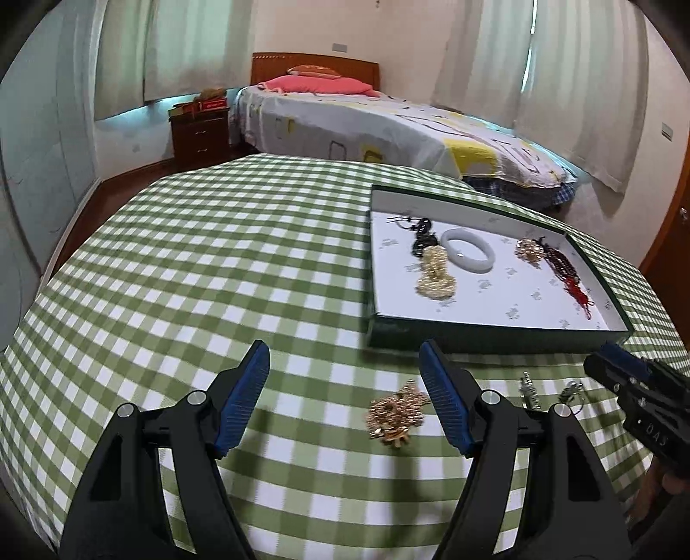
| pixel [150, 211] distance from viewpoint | 29.1 cm |
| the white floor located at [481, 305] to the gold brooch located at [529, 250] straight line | 14.9 cm |
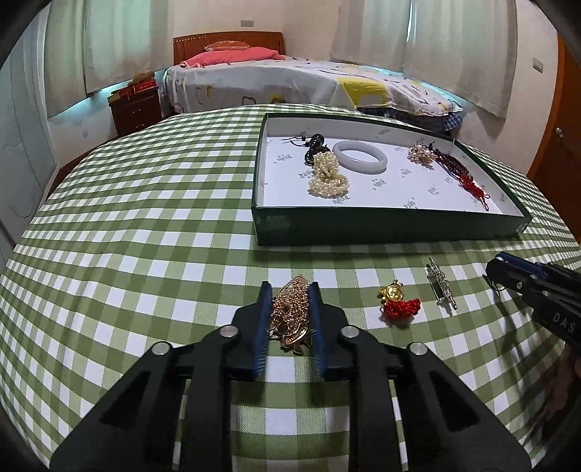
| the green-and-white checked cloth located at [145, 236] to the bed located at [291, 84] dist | 61.4 cm |
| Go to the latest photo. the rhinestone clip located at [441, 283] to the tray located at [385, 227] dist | 5.9 cm |
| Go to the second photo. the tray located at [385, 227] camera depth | 14.8 cm |
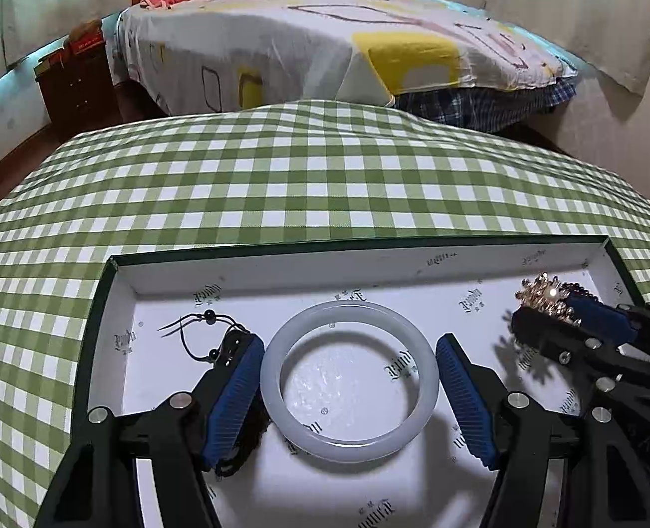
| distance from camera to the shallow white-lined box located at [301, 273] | 15.4 cm |
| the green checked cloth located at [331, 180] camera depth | 22.1 cm |
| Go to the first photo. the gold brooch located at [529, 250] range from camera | 28.9 cm |
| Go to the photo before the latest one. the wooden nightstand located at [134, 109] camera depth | 133.3 cm |
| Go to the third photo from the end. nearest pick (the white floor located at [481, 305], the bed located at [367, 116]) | The white floor |
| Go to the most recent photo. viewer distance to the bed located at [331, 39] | 29.8 cm |
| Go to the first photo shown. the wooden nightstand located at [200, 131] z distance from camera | 152.2 cm |
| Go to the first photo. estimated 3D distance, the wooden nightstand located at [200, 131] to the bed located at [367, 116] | 154.4 cm |
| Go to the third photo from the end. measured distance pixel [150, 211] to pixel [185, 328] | 23.3 cm |
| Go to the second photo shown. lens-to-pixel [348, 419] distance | 7.9 cm |
